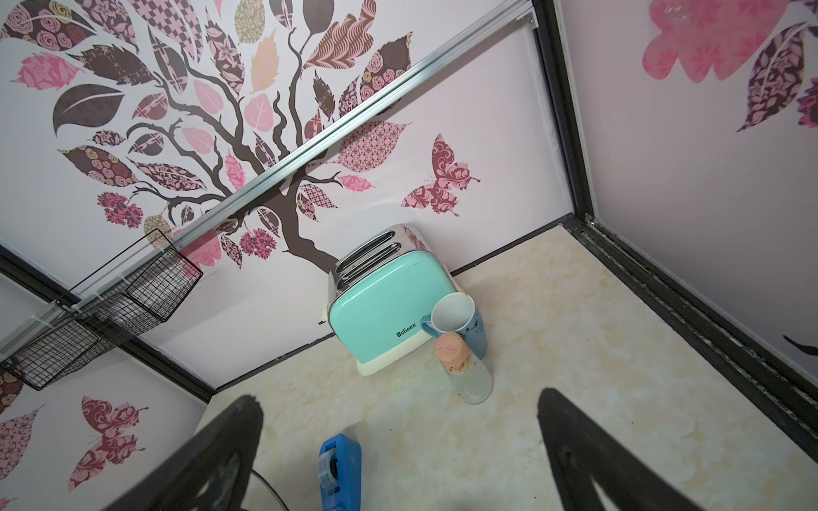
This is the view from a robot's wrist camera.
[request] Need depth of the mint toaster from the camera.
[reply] 0.540 m
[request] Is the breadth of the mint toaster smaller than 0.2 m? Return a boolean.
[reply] False
